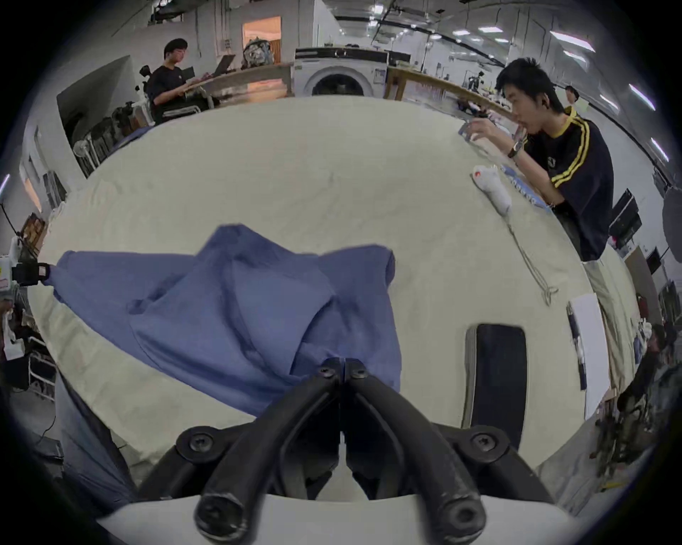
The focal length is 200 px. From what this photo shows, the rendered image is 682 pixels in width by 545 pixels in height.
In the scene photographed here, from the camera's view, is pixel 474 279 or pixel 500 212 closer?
pixel 474 279

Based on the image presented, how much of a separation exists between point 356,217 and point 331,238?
0.153ft

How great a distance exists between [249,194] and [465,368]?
0.343 meters

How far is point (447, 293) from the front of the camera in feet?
0.638

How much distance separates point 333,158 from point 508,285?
0.338 meters

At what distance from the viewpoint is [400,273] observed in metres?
0.205

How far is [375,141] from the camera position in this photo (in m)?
0.376

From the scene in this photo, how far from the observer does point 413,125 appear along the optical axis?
481 millimetres

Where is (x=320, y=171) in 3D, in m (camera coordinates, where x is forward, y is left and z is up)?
(0.296, 0.033, 0.162)

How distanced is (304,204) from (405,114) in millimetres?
624

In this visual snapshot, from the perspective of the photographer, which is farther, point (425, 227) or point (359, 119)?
point (359, 119)

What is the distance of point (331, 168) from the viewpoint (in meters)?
0.302

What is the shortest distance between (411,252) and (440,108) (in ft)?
18.152

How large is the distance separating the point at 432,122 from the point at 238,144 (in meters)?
0.638

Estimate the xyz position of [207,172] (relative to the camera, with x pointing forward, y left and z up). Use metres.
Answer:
(0.298, 0.253, 0.190)

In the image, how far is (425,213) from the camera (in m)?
0.256

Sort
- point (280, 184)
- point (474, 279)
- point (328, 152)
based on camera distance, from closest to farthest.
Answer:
point (474, 279) → point (280, 184) → point (328, 152)

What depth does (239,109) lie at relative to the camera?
575mm

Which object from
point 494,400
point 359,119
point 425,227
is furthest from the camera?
point 359,119

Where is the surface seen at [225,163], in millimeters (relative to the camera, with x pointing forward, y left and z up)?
(315, 227, 215)

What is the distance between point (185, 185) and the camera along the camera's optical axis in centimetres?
28.1

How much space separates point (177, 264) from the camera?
193 mm

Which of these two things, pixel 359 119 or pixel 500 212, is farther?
pixel 359 119
